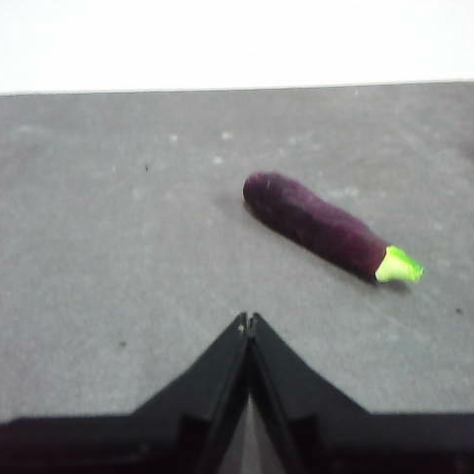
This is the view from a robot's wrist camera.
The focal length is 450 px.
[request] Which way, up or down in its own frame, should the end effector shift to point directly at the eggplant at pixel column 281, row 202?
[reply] Down
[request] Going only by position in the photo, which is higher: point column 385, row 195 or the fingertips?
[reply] Point column 385, row 195
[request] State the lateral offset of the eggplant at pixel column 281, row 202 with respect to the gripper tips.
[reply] Right by 2.7 centimetres
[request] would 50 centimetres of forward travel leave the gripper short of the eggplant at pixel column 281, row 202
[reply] No
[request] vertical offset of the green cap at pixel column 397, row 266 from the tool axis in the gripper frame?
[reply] Down by 5.0 centimetres
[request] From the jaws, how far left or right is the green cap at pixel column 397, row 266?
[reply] Right by 9.8 centimetres
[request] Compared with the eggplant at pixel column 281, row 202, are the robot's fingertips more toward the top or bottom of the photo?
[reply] Bottom
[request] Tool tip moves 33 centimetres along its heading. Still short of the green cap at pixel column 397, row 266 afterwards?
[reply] No
